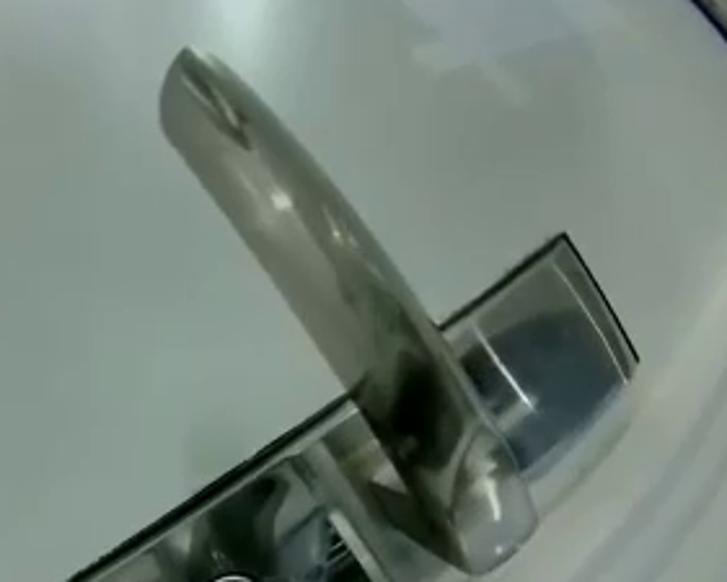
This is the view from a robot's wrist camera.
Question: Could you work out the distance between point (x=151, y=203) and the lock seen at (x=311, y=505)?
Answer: approx. 5.2 inches

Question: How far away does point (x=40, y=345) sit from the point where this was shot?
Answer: approx. 4.5 inches

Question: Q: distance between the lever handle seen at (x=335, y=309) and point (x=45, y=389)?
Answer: approx. 4.6 inches

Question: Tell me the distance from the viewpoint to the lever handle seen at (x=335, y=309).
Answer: approx. 3.2 inches

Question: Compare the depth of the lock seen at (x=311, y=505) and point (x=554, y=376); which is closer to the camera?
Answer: the lock seen at (x=311, y=505)

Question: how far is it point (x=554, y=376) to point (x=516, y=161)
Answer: approx. 4.1 inches

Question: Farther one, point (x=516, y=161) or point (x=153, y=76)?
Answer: point (x=516, y=161)

